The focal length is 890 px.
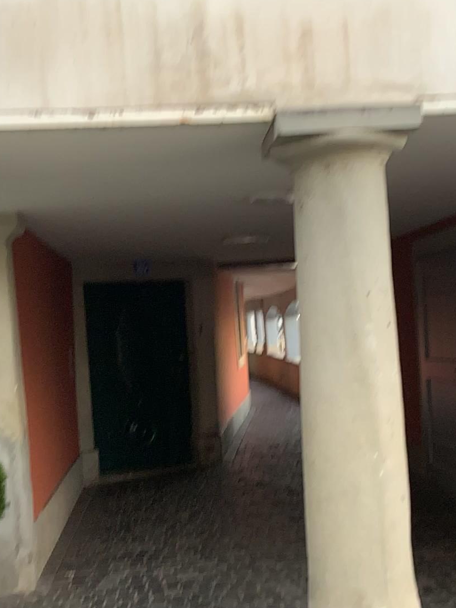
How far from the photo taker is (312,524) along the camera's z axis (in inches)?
125

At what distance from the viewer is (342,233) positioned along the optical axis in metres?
3.15

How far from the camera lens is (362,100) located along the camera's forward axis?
122 inches

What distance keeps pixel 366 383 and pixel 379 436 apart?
0.66 ft

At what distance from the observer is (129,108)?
3.08m

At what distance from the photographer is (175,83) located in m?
3.10

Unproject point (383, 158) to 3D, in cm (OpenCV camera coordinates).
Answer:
(57, -53, 327)

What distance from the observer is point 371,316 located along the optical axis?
3155mm

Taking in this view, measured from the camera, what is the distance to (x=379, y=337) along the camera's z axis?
319cm

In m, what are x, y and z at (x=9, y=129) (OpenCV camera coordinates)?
(-0.73, -0.58, 3.04)

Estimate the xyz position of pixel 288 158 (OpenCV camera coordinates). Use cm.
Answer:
(22, -53, 328)

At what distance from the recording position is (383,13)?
315 centimetres

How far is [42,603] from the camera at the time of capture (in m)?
4.67
